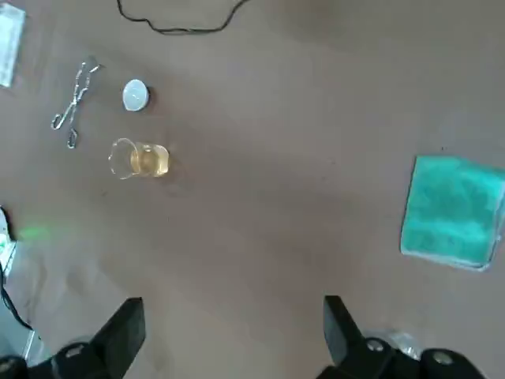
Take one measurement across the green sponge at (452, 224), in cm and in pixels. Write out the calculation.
Actual size ~ 14.9 cm
Endpoints: (445, 263), (465, 160)
Size in pixels = sqrt((465 - 445)**2 + (263 - 160)**2) = 105 px
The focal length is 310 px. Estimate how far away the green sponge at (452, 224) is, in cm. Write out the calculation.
Depth = focal length * actual size / size in pixels = 310 * 14.9 / 105 = 44.0 cm
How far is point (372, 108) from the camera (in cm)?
47.5
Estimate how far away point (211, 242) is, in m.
0.619
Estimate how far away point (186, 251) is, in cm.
64.7
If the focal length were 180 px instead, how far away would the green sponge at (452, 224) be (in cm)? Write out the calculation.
Depth = focal length * actual size / size in pixels = 180 * 14.9 / 105 = 25.5 cm
